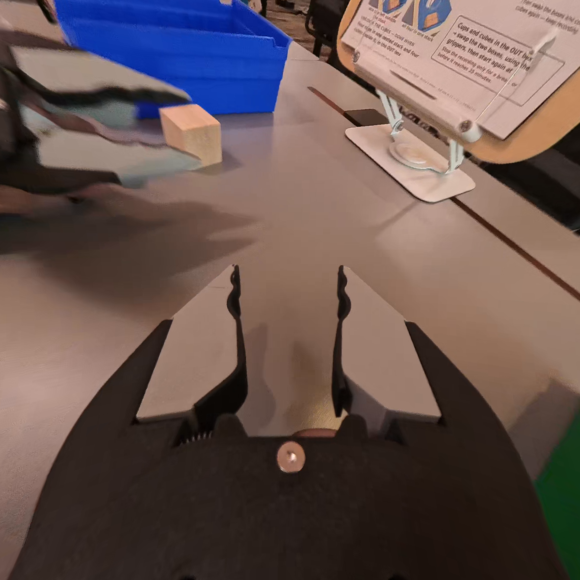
Work out how far the blue plastic bin at (x=175, y=53) is from the camera's viewpoint. In mm, please. Answer in JSON.
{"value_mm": 317}
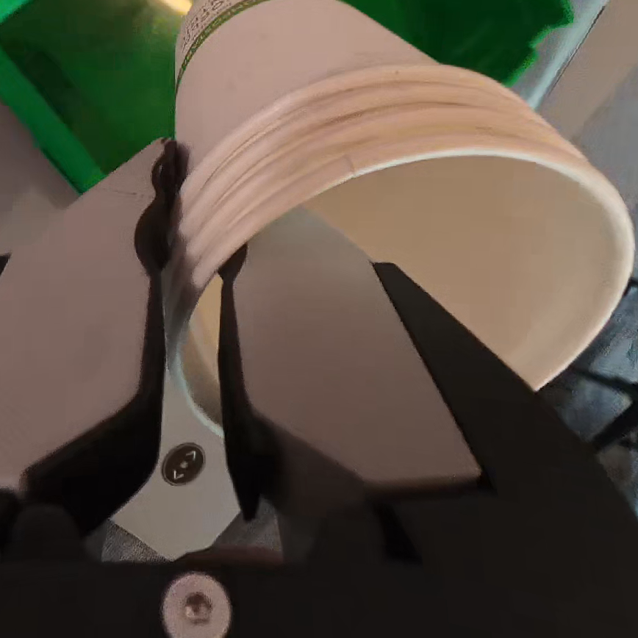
Work out how far pixel (x=298, y=192) is from the camera's viewpoint. In mm, please. Answer in JSON.
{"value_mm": 91}
